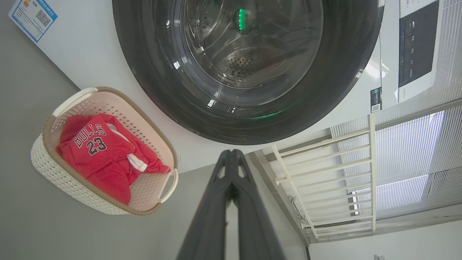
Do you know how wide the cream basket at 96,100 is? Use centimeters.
About 30.4 cm, judging by the image.
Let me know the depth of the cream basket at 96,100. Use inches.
Estimated at 16.8 in.
